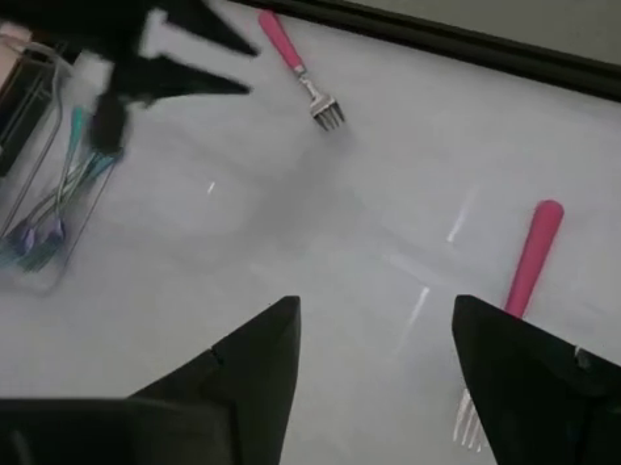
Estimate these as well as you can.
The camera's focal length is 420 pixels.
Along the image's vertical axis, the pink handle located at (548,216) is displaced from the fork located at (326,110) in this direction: down.
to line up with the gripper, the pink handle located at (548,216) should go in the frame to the left.
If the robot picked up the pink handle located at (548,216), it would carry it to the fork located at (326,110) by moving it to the left in the frame.
